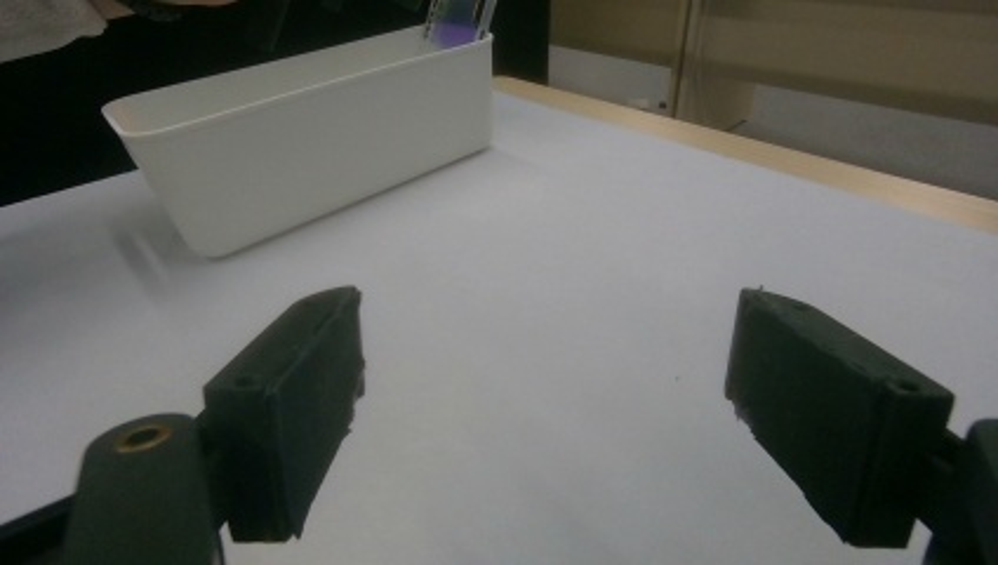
- How long is the bin at pixel (x=318, y=130)? Answer in millimetres.
- 257 millimeters
- I'd like the distance from the camera to the bin at pixel (x=318, y=130). Answer in millimetres.
- 346 millimeters
